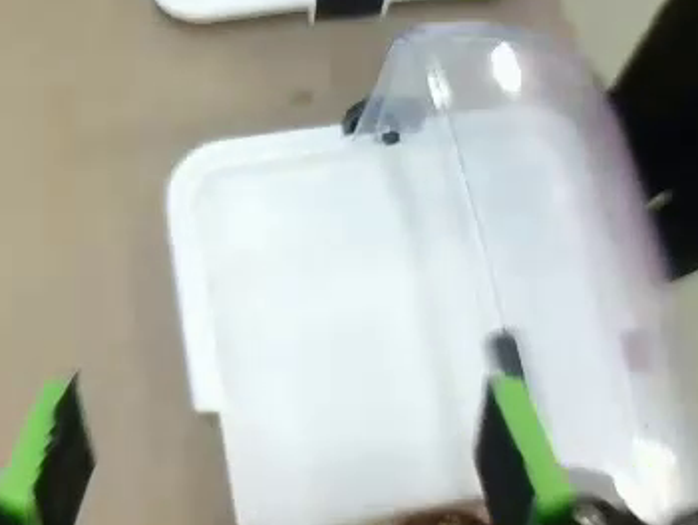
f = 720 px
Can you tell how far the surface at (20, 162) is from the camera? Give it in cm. approx. 48.6 centimetres
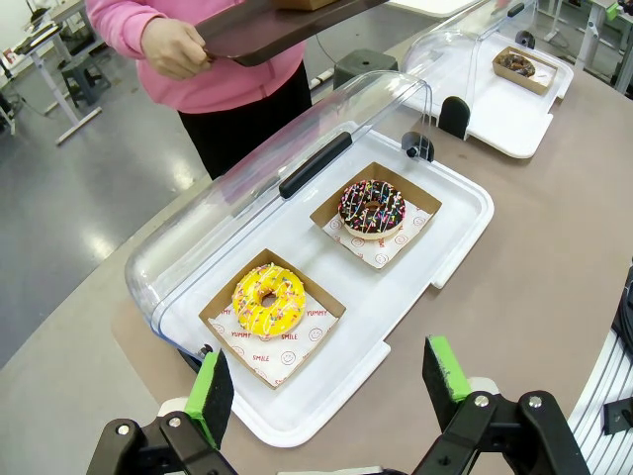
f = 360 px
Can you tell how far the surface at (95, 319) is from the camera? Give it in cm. approx. 145.4 centimetres
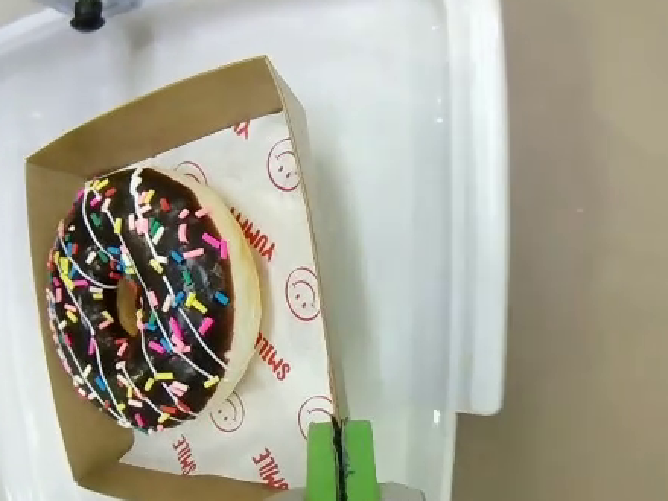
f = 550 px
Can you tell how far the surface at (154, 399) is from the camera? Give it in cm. approx. 18.2 centimetres
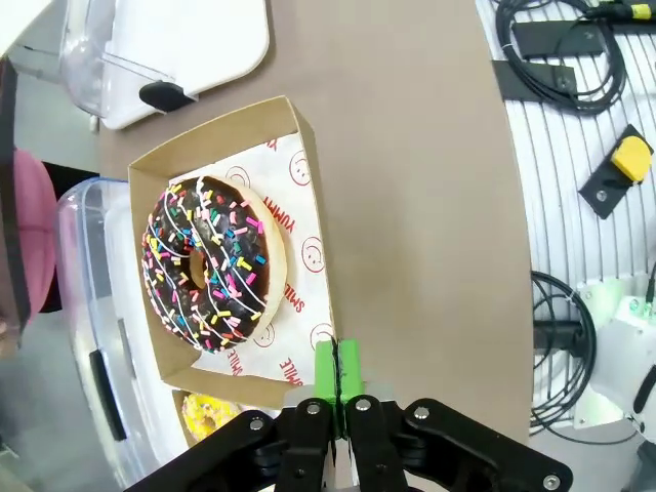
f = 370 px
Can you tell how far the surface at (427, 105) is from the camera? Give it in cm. approx. 37.3 centimetres
